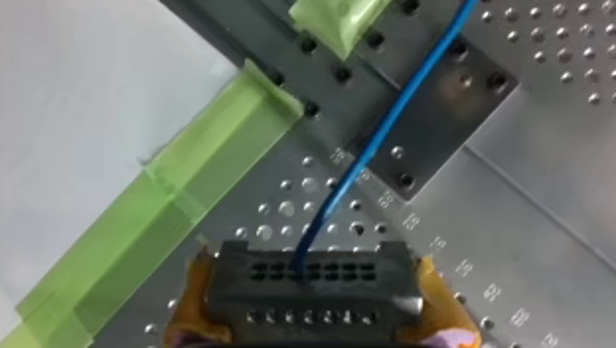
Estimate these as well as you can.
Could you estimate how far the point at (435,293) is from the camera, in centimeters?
The camera is 12.4 centimeters from the point at (435,293).
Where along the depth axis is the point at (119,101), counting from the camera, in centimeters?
Somewhere near 39.1 centimeters.
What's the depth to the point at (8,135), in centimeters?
Looks like 39.7 centimeters.
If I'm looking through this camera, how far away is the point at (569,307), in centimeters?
Roughly 33.3 centimeters from the viewpoint.
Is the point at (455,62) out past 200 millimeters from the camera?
yes
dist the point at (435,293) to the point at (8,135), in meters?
Somewhere around 0.358 meters.
